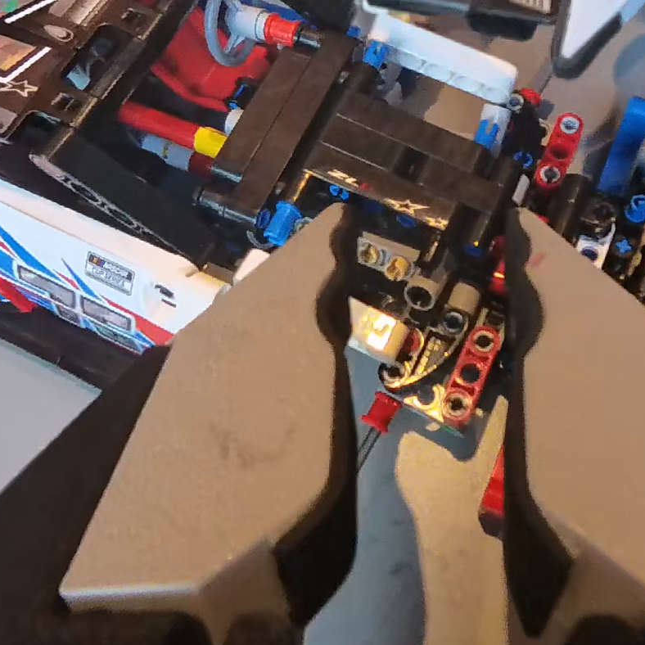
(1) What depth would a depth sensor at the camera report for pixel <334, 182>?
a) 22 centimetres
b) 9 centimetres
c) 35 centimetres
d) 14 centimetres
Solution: d) 14 centimetres
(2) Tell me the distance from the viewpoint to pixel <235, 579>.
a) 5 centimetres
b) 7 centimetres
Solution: b) 7 centimetres
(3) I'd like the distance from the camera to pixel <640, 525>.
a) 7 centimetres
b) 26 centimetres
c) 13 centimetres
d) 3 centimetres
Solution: a) 7 centimetres
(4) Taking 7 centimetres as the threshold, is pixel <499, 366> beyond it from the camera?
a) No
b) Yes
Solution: b) Yes
